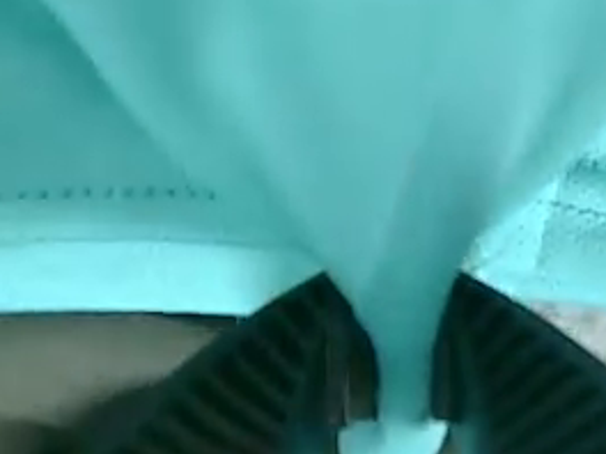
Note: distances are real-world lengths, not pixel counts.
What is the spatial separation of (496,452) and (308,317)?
0.029 m

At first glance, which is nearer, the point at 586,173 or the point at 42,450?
the point at 586,173

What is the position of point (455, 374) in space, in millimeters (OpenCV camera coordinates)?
(17, 16, 116)

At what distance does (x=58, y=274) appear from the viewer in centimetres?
13.5

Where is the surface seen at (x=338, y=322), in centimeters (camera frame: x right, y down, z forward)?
(0.4, 1.1, 12.1)

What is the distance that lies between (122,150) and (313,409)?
40 mm

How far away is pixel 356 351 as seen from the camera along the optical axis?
0.126 meters

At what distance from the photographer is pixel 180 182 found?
5.08 inches

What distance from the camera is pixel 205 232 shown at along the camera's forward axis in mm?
132

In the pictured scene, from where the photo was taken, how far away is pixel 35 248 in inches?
5.19

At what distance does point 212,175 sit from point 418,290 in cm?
2.9

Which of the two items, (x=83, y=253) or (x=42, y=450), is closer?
(x=83, y=253)

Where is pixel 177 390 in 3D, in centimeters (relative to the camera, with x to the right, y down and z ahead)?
(-1.2, 1.6, 10.6)

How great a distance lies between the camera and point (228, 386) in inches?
4.25

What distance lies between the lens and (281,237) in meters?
0.130

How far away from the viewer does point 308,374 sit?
11.1 cm

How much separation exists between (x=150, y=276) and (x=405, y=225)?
0.109ft

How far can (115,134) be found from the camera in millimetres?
127

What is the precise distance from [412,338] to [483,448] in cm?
2.9

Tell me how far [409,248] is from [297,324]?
18mm
